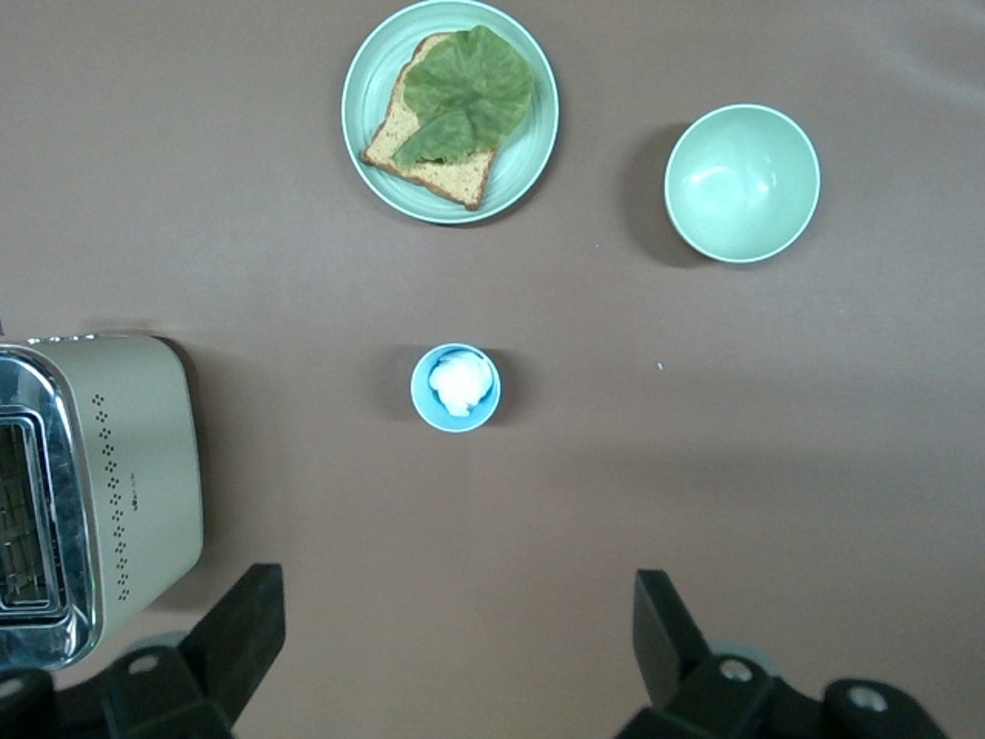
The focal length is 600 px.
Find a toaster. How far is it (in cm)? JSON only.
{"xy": [100, 485], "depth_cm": 45.6}
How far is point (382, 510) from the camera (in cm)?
61.5
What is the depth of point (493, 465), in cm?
60.8
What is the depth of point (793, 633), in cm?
62.1
